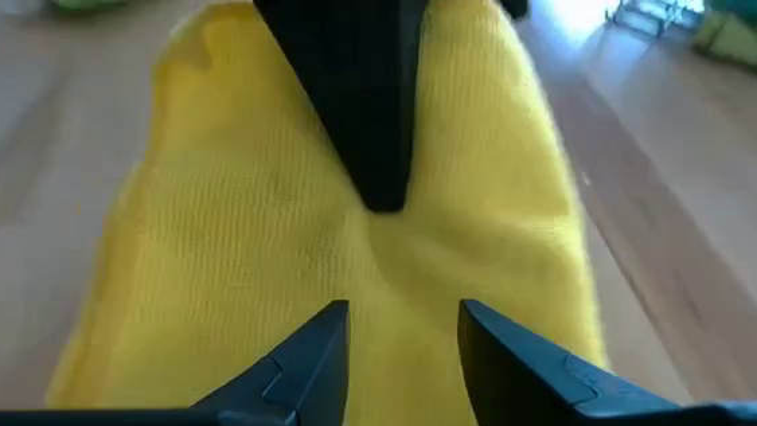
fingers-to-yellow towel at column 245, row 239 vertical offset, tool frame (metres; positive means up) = 0.009
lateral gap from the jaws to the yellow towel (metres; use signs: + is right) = -0.049
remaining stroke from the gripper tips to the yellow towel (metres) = 0.033
